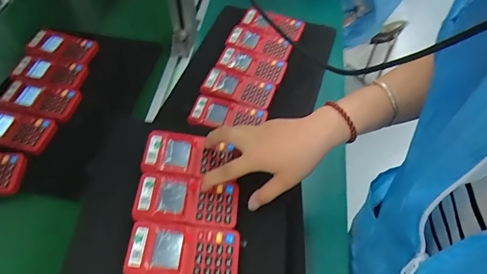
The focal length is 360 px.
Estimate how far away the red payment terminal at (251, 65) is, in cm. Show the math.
Opposite edges: (220, 54), (284, 74)
Physical size ≈ 11.7 cm
Size in pixels = √((284 − 220)² + (74 − 54)²) = 67 px
Depth = focal length × physical size ÷ size in pixels = 360 × 11.7 ÷ 67 = 62.9 cm
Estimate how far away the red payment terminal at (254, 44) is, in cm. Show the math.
Opposite edges: (229, 34), (290, 51)
Physical size ≈ 11.7 cm
Size in pixels = √((290 − 229)² + (51 − 34)²) = 63 px
Depth = focal length × physical size ÷ size in pixels = 360 × 11.7 ÷ 63 = 66.9 cm
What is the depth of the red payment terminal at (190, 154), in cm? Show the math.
Opposite edges: (145, 146), (239, 156)
Physical size ≈ 12.2 cm
Size in pixels = √((239 − 145)² + (156 − 146)²) = 95 px
Depth = focal length × physical size ÷ size in pixels = 360 × 12.2 ÷ 95 = 46.2 cm
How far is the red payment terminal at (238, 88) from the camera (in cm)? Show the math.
Opposite edges: (204, 79), (272, 98)
Physical size ≈ 11.9 cm
Size in pixels = √((272 − 204)² + (98 − 79)²) = 71 px
Depth = focal length × physical size ÷ size in pixels = 360 × 11.9 ÷ 71 = 60.3 cm
